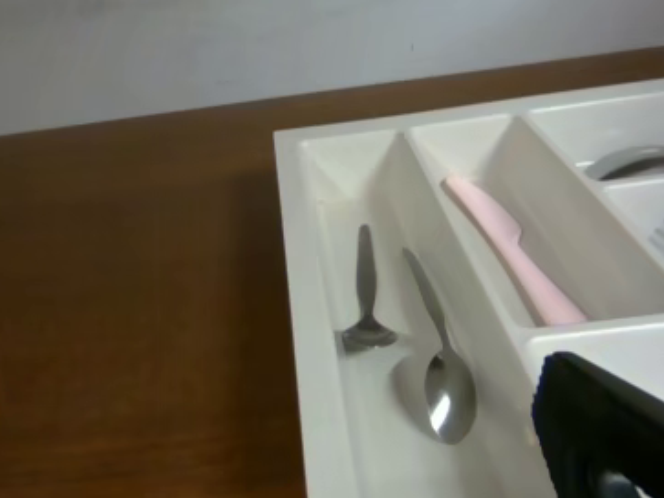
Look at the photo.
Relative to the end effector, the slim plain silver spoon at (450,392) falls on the right.
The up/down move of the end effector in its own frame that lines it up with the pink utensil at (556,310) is 12 cm down.
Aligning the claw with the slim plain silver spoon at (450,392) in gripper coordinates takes 9 cm to the right and 13 cm down.
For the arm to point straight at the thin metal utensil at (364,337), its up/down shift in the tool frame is 14 cm down.
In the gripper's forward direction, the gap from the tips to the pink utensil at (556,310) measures 17 cm.
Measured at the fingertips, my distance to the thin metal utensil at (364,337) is 23 cm.
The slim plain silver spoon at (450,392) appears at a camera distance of 27 cm.
